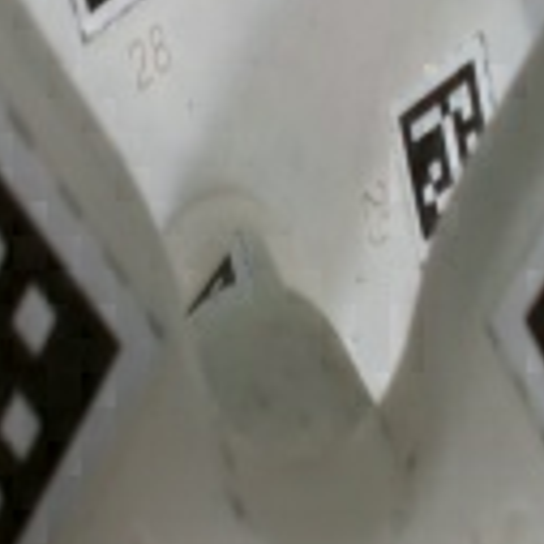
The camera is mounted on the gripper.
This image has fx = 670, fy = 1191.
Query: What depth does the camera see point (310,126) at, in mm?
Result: 168 millimetres or so.
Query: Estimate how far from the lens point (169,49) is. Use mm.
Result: Point (169,49) sits about 161 millimetres away.
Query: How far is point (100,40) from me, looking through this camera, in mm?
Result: I'd say 159 millimetres.
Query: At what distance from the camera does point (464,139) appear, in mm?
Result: It's roughly 174 millimetres from the lens.
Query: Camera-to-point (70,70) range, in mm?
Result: 158 millimetres from the camera.
